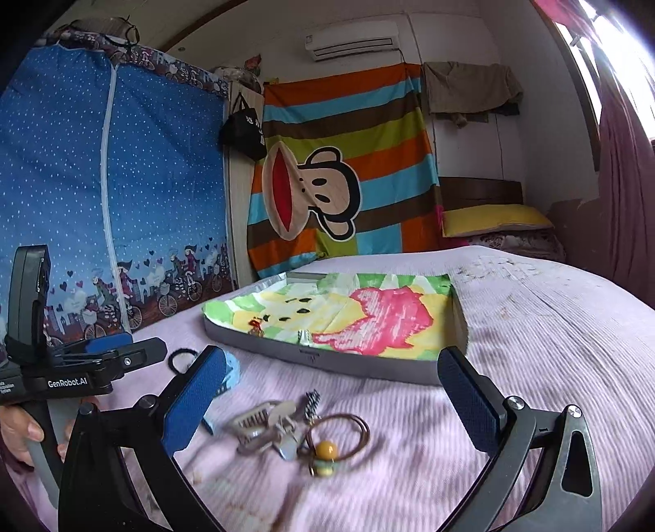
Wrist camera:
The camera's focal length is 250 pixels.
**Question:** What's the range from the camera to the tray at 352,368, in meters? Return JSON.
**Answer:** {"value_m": 0.248}

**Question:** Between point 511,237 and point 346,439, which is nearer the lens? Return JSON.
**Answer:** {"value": "point 346,439"}

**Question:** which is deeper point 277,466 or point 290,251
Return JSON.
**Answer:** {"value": "point 290,251"}

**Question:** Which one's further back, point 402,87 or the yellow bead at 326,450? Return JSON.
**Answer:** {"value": "point 402,87"}

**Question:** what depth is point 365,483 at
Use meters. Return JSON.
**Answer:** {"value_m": 0.129}

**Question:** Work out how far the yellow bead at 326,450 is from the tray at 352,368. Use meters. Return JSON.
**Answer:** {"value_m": 0.105}

